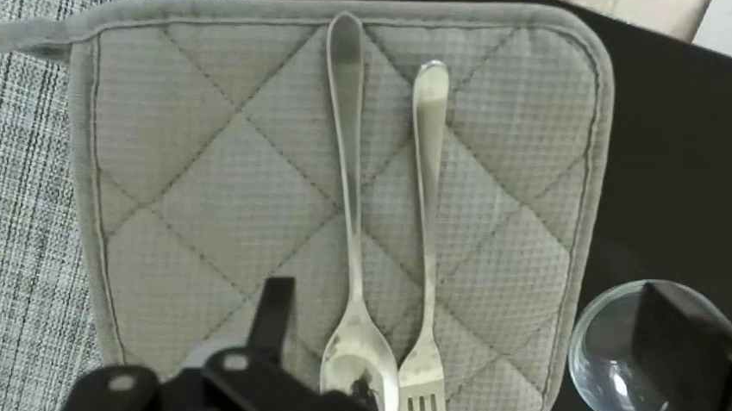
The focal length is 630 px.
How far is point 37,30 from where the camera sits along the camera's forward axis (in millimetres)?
222

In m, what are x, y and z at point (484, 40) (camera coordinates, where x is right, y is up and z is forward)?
(0.043, 0.061, 0.239)

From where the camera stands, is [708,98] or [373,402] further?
[708,98]

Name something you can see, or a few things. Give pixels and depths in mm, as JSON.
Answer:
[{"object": "grey quilted pot holder", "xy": [201, 188], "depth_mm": 238}, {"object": "silver spoon", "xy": [348, 161], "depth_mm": 240}]

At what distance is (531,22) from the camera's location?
240 mm

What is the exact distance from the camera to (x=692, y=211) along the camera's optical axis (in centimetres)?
38.1

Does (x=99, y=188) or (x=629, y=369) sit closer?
(x=99, y=188)

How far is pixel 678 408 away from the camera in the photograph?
13.9 centimetres

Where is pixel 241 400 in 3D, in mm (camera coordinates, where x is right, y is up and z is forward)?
(-20, -32, 102)

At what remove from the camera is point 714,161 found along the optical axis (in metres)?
0.374

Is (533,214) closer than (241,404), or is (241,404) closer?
(241,404)

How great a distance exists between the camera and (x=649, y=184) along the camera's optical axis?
374mm

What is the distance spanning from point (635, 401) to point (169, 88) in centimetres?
30.0

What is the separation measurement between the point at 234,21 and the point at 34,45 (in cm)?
7.1

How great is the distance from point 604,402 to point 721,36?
85.6 centimetres

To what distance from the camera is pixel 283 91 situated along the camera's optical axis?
233mm

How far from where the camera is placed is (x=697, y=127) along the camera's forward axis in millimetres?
368

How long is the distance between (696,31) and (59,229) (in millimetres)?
1074
